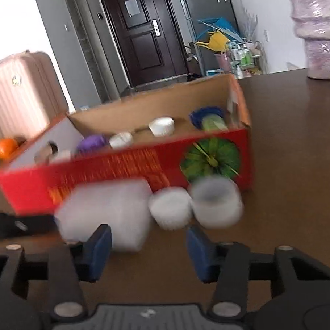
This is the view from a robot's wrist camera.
Could you tell me how far apart the small white cup @ (217, 201) and the white lid @ (171, 206) really are? Tell me briefly. -> About 4.5 cm.
Set the gripper width for the white lid @ (171, 206): how wide is it? Tell me briefly. -> Around 3.8 cm, I'd say.
What's the minimum gripper opening that fits around the small white cup @ (217, 201)? Answer in a sentence. -> I'd estimate 4.4 cm.
